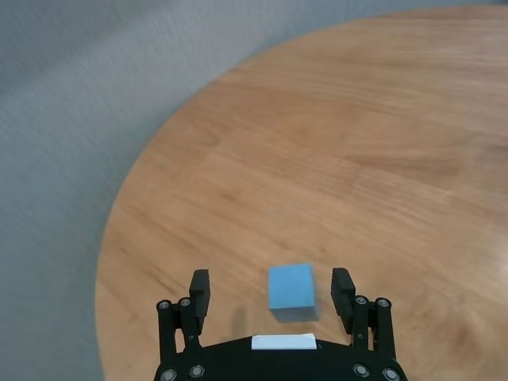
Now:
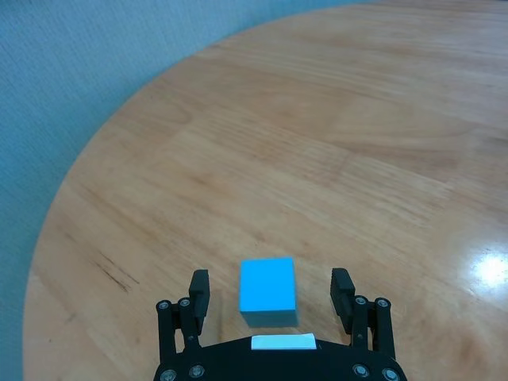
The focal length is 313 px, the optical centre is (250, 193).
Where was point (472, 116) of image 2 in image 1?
[474, 125]
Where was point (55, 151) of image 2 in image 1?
[102, 175]
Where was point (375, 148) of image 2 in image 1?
[384, 161]
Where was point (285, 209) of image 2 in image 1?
[304, 220]
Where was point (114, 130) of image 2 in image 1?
[153, 155]
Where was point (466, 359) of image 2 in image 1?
[462, 344]
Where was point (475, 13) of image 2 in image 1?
[480, 19]
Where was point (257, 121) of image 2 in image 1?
[277, 141]
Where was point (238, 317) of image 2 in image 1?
[268, 314]
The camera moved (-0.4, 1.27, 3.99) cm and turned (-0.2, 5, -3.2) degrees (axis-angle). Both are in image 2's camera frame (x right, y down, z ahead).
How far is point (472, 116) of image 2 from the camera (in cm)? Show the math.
In image 1: (474, 125)
Lens distortion: small
Without the rotation = (474, 125) rotated by (0.2, -5, 3.2) degrees = (438, 139)
Parallax in x = 438 - 472 = -34 px
Pixels from centre = 438 - 250 = 188 px
Depth = (focal length × move right - pixels from centre × move ahead) / parallax = (313 × (-0.4) - 188 × 3.99) / (-34) = (-125.2 - 750.12) / (-34) = -875.32 / (-34) = 25.7 cm
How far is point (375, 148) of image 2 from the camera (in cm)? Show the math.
In image 1: (384, 161)
Lens distortion: small
Without the rotation = (384, 161) rotated by (0.2, -5, 3.2) degrees = (354, 167)
Parallax in x = 354 - 375 = -21 px
Pixels from centre = 354 - 250 = 104 px
Depth = (focal length × move right - pixels from centre × move ahead) / parallax = (313 × (-0.4) - 104 × 3.99) / (-21) = (-125.2 - 414.96) / (-21) = -540.16 / (-21) = 25.7 cm
